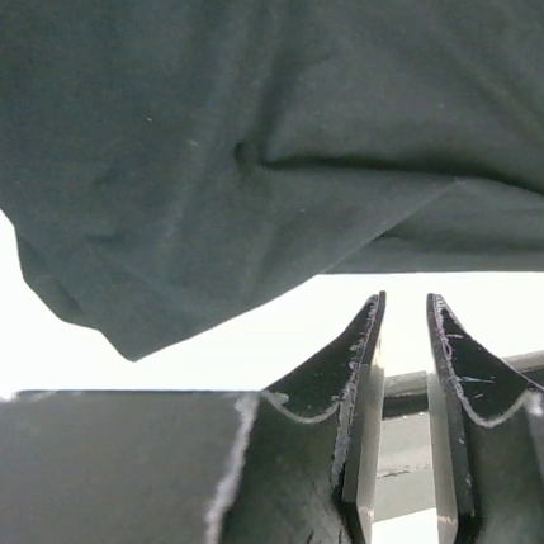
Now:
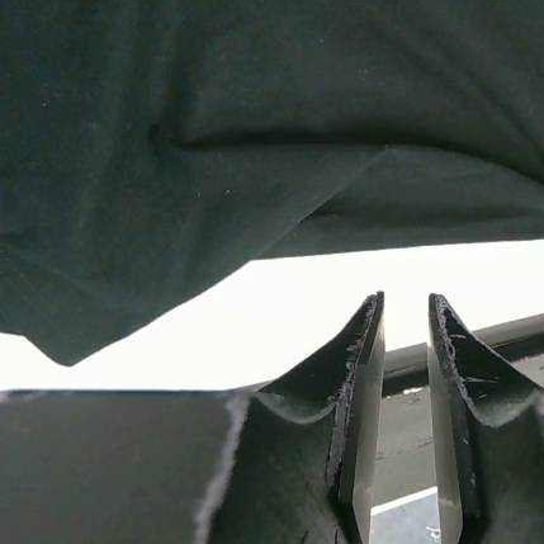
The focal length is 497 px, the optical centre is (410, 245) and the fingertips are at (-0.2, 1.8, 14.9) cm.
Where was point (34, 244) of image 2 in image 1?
[122, 247]
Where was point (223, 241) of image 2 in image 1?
[294, 256]
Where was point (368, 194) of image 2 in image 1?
[430, 221]
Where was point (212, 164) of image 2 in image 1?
[292, 183]
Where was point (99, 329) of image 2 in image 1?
[169, 329]
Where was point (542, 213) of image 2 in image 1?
out of view
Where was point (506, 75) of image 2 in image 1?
out of view
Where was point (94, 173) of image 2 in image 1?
[187, 185]
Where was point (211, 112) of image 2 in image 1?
[295, 134]
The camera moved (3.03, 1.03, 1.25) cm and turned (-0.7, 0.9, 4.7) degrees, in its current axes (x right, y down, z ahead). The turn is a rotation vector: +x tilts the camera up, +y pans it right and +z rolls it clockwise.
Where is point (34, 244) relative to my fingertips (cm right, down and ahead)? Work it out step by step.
Same point in image 1: (122, 247)
Lens distortion: small
With the camera's turn undone = (122, 247) rotated by (0.7, -0.9, -4.7) degrees = (112, 265)
Disparity in x = 112 - 34 = 78 px
Pixels from centre = 112 - 410 = -298 px
Depth = (focal length * move right - pixels from centre * move ahead) / disparity = (497 * 3.03 - (-298) * 1.25) / 78 = (1505.91 - (-372.5)) / 78 = 1878.41 / 78 = 24.1 cm
Right of the camera: about -18.5 cm
Down from the camera: about 0.0 cm
Offset = (right, down, depth) - fingertips = (-18.5, 0.0, 24.1) - (-0.2, 1.8, 14.9) = (-18.3, -1.8, 9.2) cm
Between the fingers? no
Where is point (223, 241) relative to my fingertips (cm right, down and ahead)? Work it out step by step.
Same point in image 1: (294, 256)
Lens distortion: small
With the camera's turn undone = (294, 256) rotated by (0.7, -0.9, -4.7) degrees = (287, 260)
Disparity in x = 287 - 223 = 64 px
Pixels from centre = 287 - 410 = -123 px
Depth = (focal length * move right - pixels from centre * move ahead) / disparity = (497 * 3.03 - (-123) * 1.25) / 64 = (1505.91 - (-153.75)) / 64 = 1659.66 / 64 = 25.9 cm
Right of the camera = (x - centre x) * depth / focal length = (223 - 410) * 25.9 / 497 = -9.7 cm
Down from the camera = (y - centre y) * depth / focal length = (241 - 245) * 25.9 / 497 = -0.2 cm
Offset = (right, down, depth) - fingertips = (-9.7, -0.2, 25.9) - (-0.2, 1.8, 14.9) = (-9.5, -2.0, 11.0) cm
Between the fingers? no
